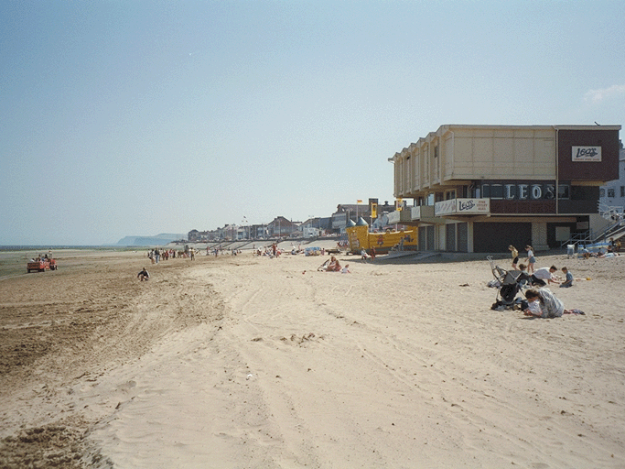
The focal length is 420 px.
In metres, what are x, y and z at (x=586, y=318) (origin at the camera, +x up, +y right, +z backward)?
(-1.87, 6.08, -9.62)

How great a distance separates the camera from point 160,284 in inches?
863

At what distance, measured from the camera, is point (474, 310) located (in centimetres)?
1116

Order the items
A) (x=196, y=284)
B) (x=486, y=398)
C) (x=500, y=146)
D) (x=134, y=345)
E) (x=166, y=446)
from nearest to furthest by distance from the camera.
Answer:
(x=166, y=446)
(x=486, y=398)
(x=134, y=345)
(x=196, y=284)
(x=500, y=146)

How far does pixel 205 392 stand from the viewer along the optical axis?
584 cm

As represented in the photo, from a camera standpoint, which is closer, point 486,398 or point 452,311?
point 486,398

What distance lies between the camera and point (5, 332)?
35.6 ft

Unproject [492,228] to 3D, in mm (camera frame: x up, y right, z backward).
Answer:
(452, 13949, -33278)

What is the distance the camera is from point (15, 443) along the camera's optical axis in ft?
15.8

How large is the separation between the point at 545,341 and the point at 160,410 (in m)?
6.74

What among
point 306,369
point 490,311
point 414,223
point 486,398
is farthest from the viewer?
point 414,223

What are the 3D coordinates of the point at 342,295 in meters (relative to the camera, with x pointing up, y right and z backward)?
(-2.17, 1.07, -15.09)

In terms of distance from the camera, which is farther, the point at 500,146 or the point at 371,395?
the point at 500,146

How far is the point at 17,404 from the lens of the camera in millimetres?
6076

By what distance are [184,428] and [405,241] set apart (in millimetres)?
40704

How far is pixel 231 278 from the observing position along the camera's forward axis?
2290cm

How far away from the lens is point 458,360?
7021 millimetres

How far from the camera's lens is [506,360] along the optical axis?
22.7 ft

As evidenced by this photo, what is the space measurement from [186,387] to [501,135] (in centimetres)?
3256

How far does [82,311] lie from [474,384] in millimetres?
12753

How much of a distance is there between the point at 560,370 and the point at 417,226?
134ft

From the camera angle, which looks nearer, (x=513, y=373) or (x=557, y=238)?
(x=513, y=373)

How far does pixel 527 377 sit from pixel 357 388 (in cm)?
245
